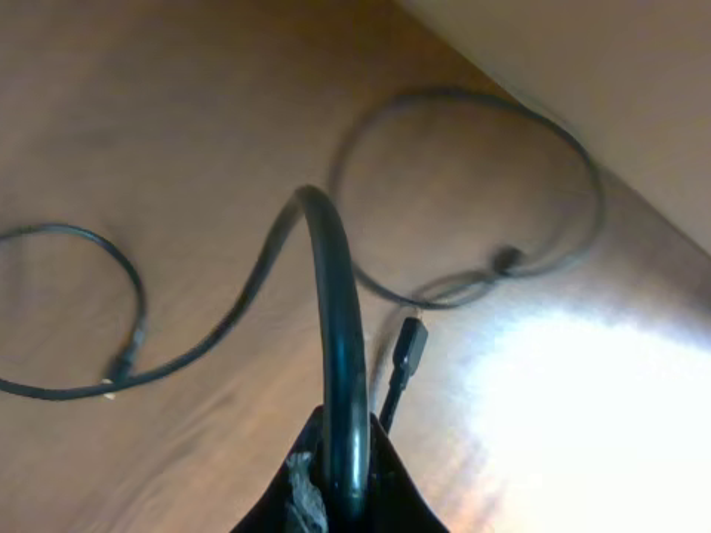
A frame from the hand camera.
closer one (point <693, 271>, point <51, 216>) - Point <51, 216>.
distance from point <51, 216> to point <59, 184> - 2.9 cm.
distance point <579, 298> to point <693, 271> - 12.5 cm.
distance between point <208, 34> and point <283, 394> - 32.9 cm.
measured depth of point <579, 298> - 45.5 cm.
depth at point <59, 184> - 40.4 cm.
